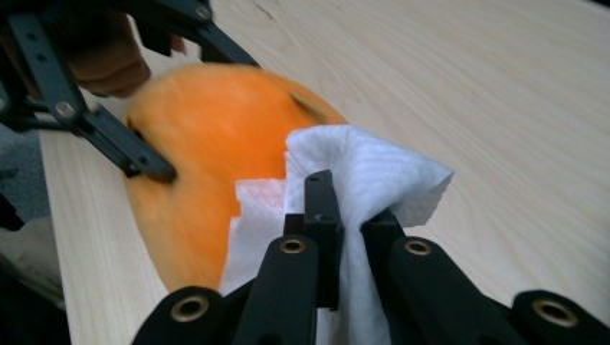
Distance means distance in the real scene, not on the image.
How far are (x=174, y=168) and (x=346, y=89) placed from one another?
20.4 cm

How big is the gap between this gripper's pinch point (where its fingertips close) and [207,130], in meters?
0.059

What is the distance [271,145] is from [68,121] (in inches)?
3.15

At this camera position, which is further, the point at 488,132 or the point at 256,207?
the point at 488,132

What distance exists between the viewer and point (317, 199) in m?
0.085

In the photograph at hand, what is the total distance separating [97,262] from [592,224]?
32.5cm

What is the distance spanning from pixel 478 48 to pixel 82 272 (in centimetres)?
40.0

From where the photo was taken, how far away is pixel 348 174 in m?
0.094

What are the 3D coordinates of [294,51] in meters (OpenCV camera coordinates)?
(-0.011, -0.130, 0.334)

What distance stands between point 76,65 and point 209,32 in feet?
0.255

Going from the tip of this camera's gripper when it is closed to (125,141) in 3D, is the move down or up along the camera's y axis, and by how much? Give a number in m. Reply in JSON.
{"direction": "up", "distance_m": 0.017}

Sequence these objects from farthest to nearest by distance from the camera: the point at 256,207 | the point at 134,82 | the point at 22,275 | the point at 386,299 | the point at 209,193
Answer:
1. the point at 22,275
2. the point at 134,82
3. the point at 209,193
4. the point at 256,207
5. the point at 386,299

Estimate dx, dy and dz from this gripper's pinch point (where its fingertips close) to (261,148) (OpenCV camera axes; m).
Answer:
(-0.026, -0.016, 0.010)

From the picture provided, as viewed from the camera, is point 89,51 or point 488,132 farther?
point 488,132

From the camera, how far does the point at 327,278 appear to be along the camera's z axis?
0.251 ft

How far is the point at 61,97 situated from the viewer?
0.123 m

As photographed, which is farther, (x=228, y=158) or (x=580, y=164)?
(x=580, y=164)

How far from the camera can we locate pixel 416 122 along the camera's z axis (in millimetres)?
266

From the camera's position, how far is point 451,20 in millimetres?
361

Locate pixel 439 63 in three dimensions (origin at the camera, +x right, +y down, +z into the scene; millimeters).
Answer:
(136, -109, 314)

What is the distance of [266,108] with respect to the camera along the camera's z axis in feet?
0.427

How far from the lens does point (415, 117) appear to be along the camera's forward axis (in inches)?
10.64

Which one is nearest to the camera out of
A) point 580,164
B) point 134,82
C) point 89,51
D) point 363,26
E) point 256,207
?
point 256,207

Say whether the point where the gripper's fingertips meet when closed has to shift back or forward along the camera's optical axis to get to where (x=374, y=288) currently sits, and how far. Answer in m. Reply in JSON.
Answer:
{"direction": "back", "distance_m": 0.039}

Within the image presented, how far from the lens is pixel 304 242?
0.227 ft

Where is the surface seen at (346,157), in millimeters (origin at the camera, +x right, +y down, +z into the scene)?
(13, -5, 102)

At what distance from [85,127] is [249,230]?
8.4cm
